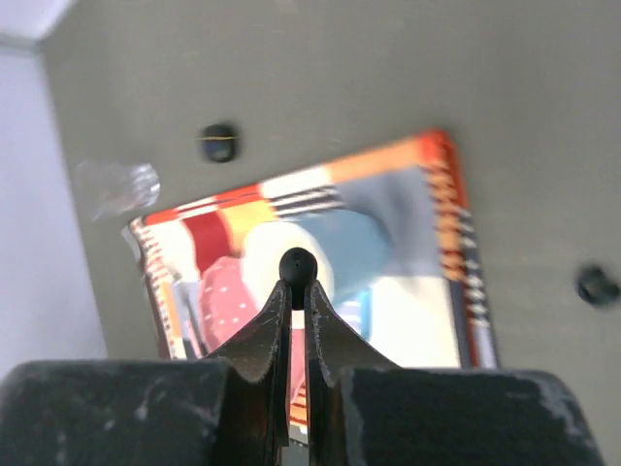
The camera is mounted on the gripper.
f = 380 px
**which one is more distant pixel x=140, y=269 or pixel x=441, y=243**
pixel x=140, y=269

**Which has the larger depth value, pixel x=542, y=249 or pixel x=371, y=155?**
pixel x=371, y=155

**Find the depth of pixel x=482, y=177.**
~29.1cm

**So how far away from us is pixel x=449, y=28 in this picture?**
~28.8cm

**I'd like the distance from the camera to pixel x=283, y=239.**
~28.4cm

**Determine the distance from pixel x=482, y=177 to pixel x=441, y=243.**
~6.0cm

